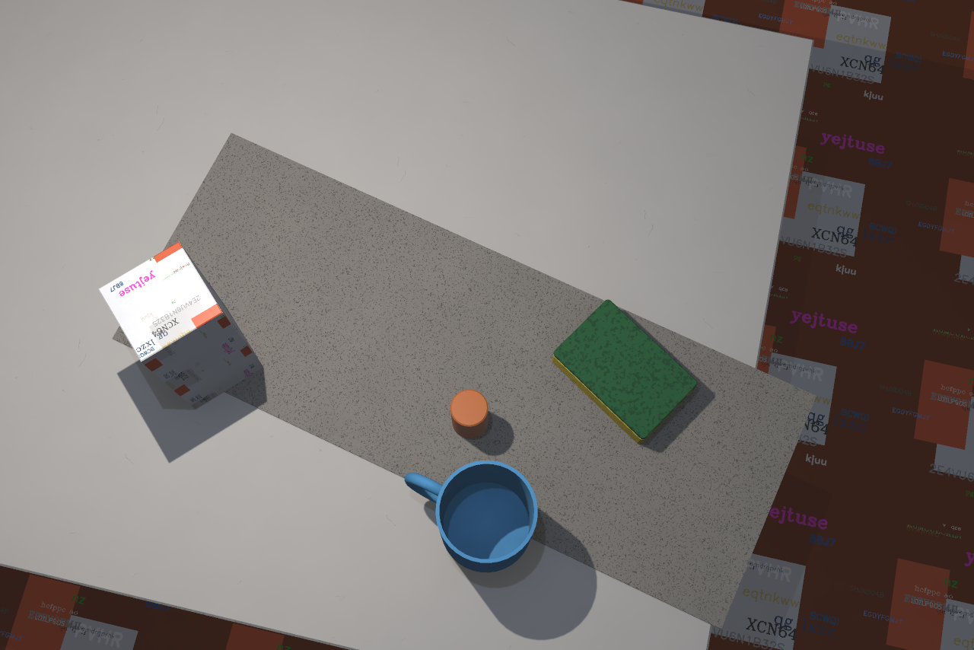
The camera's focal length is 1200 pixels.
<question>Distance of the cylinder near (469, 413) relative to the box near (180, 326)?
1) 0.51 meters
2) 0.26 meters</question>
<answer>2</answer>
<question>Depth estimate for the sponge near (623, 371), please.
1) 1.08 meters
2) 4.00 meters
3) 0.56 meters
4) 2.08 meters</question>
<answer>1</answer>
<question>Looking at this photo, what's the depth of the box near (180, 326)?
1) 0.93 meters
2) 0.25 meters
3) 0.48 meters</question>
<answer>1</answer>
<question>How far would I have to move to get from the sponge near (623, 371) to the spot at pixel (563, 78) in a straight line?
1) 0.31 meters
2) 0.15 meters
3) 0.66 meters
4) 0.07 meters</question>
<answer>1</answer>
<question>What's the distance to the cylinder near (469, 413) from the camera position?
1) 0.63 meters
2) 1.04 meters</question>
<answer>2</answer>
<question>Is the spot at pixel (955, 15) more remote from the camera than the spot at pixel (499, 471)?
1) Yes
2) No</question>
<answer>1</answer>
